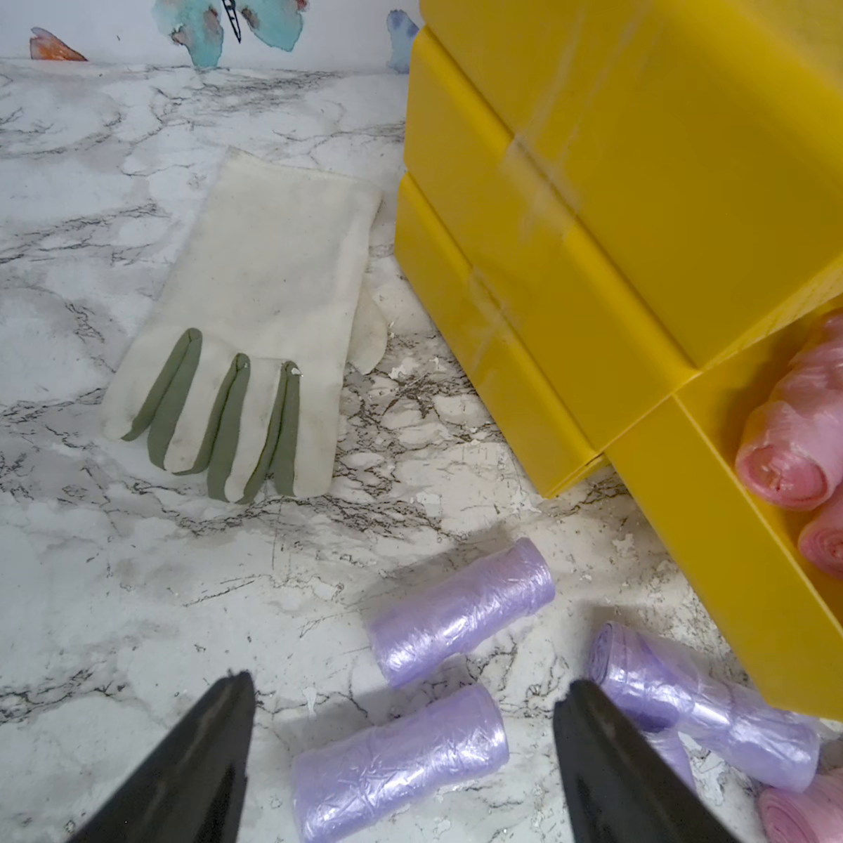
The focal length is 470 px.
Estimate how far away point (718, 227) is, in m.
0.139
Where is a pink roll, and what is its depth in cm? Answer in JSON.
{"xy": [803, 434], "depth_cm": 20.9}
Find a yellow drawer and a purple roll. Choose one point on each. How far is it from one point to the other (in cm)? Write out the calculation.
Yellow drawer: at (550, 446), depth ≈ 26.4 cm
Purple roll: at (376, 770), depth ≈ 21.7 cm
Difference in the image plane ≈ 16.7 cm
Depth difference = 26.4 - 21.7 = 4.7 cm
Straight-line distance = √(difference in the image plane² + depth difference²) = √(16.7² + 4.7²) = 17.3 cm
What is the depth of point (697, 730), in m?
0.234
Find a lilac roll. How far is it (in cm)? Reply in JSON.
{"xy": [648, 674], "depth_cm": 24.0}
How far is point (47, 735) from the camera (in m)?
0.237
